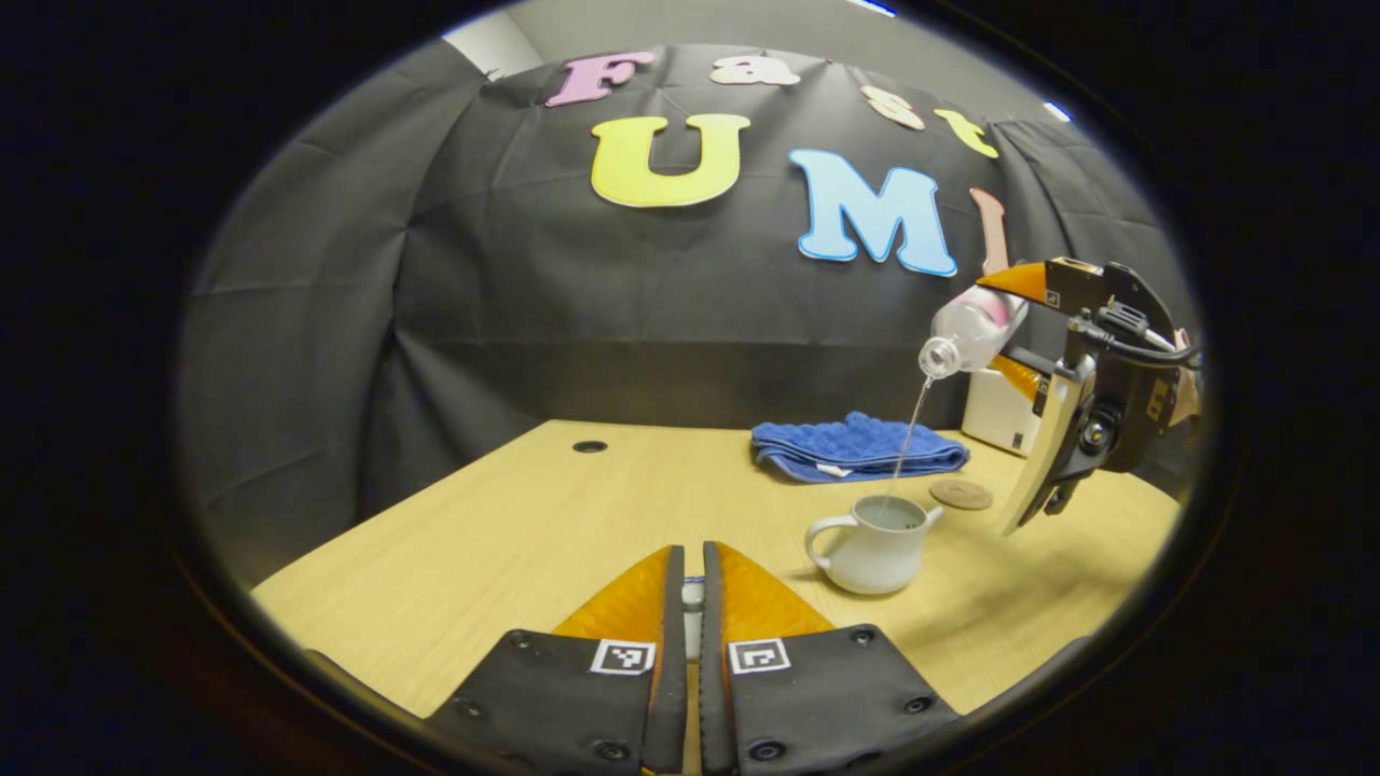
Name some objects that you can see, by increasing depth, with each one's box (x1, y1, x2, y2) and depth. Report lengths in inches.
round brown coaster: [929, 480, 993, 510], 13.1 in
blue towel: [751, 412, 970, 483], 18.8 in
blue letter M: [788, 149, 957, 277], 21.4 in
yellow letter U: [591, 114, 750, 207], 21.8 in

